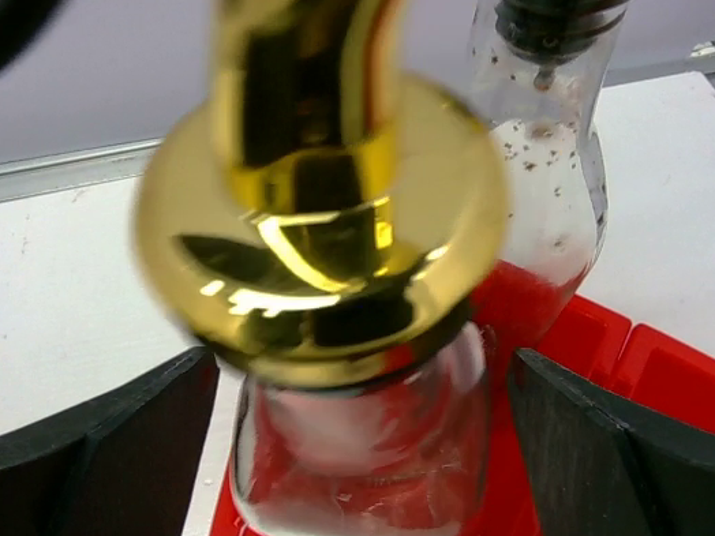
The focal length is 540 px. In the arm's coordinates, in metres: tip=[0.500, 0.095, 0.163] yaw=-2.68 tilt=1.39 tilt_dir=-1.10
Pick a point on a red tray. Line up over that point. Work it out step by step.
Red tray: pixel (691, 409)
Where the gripper would land: (372, 473)
Offset right in the image ≈ 0.145 m
Offset up in the image ≈ 0.015 m
Image right, in the arm's axes = (cos(yaw), sin(yaw)) = (cos(-2.68), sin(-2.68)) = (-0.895, -0.445)
Image up, in the arm's axes = (-sin(yaw), cos(yaw)) = (0.445, -0.895)
Move = offset right × image right + offset up × image up = 0.145 × (-0.895, -0.445) + 0.015 × (0.445, -0.895) = (-0.123, -0.078) m
Goal = tip + move = (0.500, 0.095) + (-0.123, -0.078) = (0.377, 0.017) m
Distance to move = √((-0.123)² + (-0.078)²) = 0.146 m
Already lined up (within 0.02 m)? 0.146 ≥ 0.02, so no
